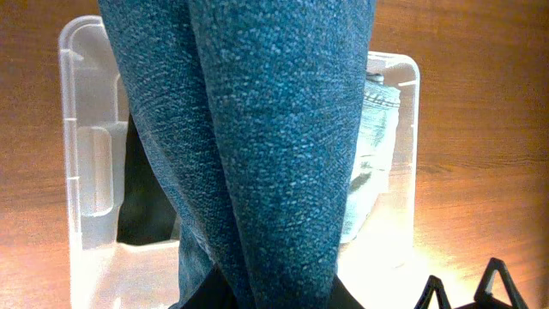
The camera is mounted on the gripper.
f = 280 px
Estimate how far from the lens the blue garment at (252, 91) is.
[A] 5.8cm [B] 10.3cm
A
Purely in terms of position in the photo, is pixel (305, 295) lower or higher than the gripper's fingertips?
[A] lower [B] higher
A
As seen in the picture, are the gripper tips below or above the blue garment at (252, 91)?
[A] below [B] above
A
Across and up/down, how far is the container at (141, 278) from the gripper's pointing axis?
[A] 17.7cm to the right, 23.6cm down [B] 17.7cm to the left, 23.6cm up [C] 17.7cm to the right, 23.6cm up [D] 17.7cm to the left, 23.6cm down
D
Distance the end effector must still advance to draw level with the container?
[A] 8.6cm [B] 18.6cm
B
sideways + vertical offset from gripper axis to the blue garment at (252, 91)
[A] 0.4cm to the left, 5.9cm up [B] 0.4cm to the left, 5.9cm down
A
